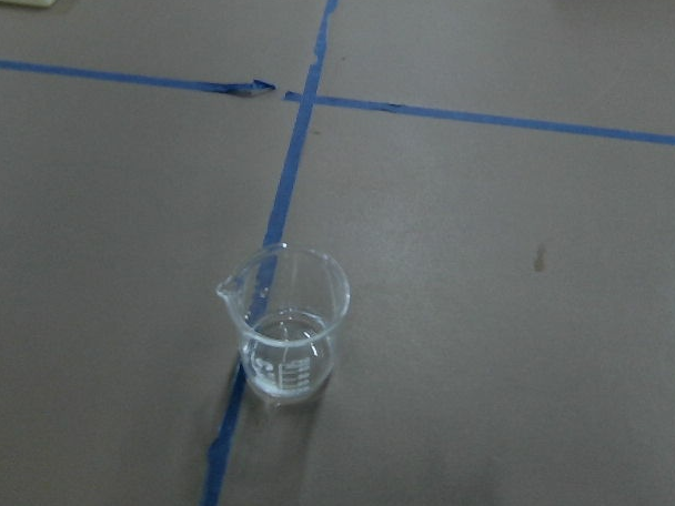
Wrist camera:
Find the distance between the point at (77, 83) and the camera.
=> 375 mm
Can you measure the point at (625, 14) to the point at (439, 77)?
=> 231 mm
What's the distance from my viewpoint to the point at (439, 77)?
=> 408 mm
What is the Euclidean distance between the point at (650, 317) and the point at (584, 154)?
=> 132 mm
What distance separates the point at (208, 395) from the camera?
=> 241 mm
